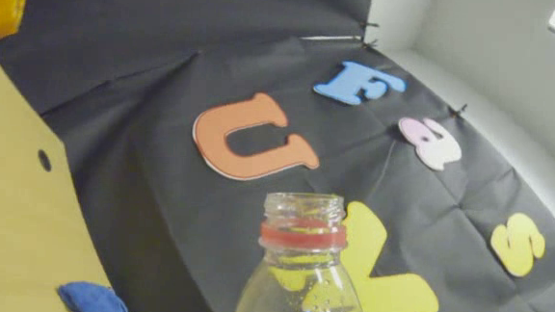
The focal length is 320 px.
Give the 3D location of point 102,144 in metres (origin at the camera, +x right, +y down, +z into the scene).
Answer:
(-0.584, -0.079, 0.936)

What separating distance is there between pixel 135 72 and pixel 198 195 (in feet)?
2.412

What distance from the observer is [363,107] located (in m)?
1.146

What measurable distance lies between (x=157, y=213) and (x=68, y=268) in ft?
0.967

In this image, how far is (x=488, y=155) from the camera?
1.071 meters

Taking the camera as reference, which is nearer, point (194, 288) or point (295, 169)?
point (194, 288)

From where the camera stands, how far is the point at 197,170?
823 mm

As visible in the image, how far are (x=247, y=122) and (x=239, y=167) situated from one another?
0.203 m

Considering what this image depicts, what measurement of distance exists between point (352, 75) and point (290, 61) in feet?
0.884

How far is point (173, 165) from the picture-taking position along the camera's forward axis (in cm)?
82.6

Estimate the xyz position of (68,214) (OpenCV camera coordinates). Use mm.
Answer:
(-480, 113, 585)

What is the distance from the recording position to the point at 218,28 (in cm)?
117.8

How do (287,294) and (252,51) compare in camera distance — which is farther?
(252,51)

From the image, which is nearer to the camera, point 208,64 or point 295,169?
point 295,169

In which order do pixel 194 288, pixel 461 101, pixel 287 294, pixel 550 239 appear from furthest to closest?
pixel 461 101
pixel 550 239
pixel 194 288
pixel 287 294

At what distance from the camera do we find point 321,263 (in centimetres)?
10.8

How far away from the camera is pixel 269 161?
883 millimetres

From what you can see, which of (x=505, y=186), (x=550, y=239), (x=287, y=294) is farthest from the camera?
(x=505, y=186)

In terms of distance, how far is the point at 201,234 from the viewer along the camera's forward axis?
688mm

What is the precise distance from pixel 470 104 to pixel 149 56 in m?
1.907

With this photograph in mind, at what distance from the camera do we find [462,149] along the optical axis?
3.474 ft

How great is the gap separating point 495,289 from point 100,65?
5.179ft

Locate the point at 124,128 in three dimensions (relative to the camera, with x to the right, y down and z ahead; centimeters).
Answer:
(-51.0, -13.4, 96.4)
